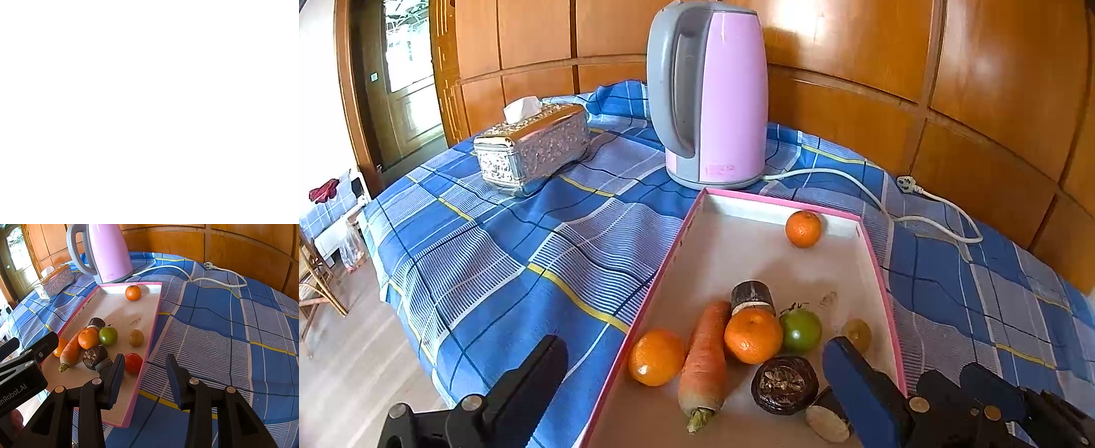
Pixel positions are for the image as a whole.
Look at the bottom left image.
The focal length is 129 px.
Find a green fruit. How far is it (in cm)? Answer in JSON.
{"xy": [108, 336], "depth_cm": 20.3}
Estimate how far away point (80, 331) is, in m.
0.227
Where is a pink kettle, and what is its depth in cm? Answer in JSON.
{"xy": [104, 248], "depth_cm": 31.0}
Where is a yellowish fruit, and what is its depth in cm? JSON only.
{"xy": [136, 337], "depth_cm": 19.9}
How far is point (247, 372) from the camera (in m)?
0.146
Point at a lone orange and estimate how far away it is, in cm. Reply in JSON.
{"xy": [133, 293], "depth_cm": 28.8}
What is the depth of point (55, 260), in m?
0.757
